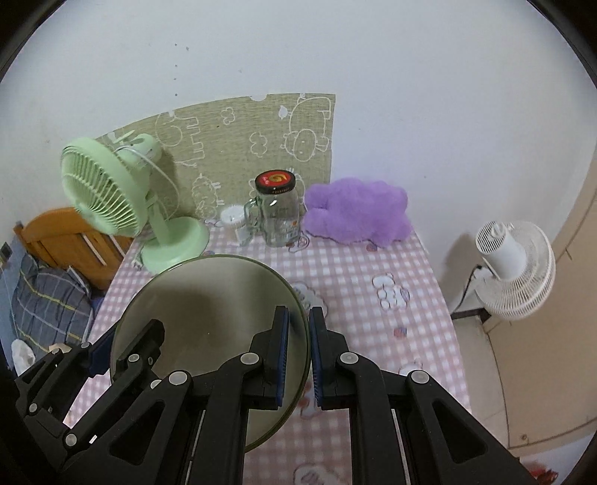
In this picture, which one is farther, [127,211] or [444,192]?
[444,192]

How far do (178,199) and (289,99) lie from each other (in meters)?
0.347

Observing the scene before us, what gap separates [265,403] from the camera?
0.066 m

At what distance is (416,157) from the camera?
41.9cm

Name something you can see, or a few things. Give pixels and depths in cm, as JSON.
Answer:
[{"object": "worktop", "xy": [373, 317], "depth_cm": 35.3}]

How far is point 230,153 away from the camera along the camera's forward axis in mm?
425

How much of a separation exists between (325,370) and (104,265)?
969 millimetres

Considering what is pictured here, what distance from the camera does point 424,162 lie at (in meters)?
0.425

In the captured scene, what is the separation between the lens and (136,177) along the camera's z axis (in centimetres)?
30.5

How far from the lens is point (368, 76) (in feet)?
0.999

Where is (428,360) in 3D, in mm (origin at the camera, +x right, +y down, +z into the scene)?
(208, 166, 292)

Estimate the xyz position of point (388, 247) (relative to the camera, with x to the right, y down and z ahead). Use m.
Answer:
(0.193, -0.018, 0.457)

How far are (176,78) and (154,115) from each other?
0.307 feet

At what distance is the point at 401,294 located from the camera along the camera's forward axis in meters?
0.381

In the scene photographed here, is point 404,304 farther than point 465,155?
No

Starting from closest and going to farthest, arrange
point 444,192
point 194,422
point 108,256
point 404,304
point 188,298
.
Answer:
point 194,422, point 188,298, point 404,304, point 444,192, point 108,256

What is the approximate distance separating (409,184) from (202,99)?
479 millimetres

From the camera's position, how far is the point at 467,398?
234 mm
